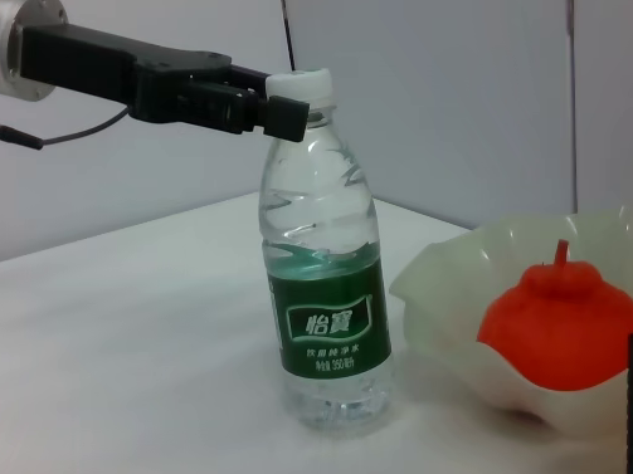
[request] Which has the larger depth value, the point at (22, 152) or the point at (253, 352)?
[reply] The point at (22, 152).
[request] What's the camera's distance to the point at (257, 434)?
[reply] 415 millimetres.
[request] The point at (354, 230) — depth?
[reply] 370 millimetres.
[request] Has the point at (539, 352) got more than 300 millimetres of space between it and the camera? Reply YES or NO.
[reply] YES.
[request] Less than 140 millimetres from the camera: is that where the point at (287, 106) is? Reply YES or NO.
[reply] NO.
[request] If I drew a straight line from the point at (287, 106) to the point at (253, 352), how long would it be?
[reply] 211 millimetres.
